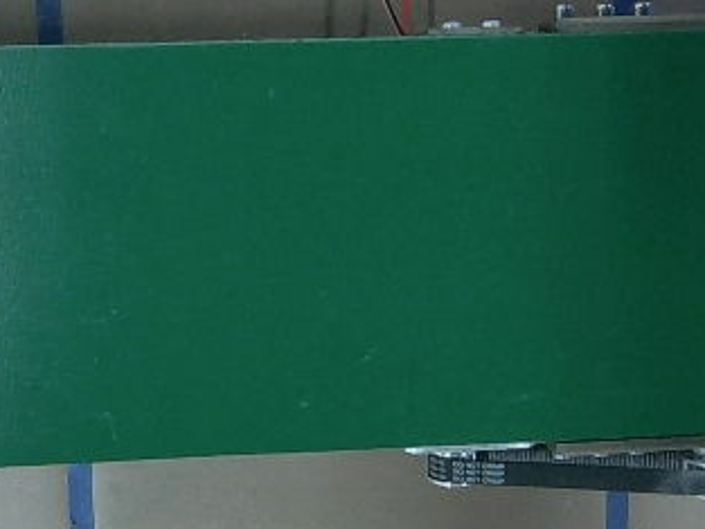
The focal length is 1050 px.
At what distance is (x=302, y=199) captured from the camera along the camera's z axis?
37.0 centimetres

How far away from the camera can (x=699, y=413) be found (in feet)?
1.293

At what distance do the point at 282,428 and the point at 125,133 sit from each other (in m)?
0.119

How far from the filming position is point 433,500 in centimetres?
46.6

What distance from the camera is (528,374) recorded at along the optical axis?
38.6cm

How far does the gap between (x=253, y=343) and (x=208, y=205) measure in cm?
5.2

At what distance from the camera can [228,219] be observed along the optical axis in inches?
14.54

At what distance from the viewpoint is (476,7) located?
1.429 ft

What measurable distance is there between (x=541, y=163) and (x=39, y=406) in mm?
199

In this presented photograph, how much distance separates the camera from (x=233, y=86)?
362 mm

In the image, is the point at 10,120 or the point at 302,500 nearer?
the point at 10,120

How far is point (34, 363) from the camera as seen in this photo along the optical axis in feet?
1.213

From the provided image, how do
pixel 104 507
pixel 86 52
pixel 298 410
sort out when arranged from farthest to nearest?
1. pixel 104 507
2. pixel 298 410
3. pixel 86 52

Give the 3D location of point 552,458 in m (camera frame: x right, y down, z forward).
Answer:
(0.077, 0.074, 0.404)

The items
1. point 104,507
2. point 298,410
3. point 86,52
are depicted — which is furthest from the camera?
point 104,507

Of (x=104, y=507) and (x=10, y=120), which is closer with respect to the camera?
(x=10, y=120)

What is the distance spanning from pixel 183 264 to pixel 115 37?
113 mm

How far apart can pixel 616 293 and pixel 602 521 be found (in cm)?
13.9

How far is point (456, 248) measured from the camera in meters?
0.378

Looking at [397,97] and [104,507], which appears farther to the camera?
[104,507]

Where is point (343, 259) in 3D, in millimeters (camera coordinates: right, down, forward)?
(-3, -2, 375)

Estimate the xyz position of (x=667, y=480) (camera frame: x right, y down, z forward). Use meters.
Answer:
(0.120, 0.083, 0.402)

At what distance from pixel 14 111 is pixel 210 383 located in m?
0.117
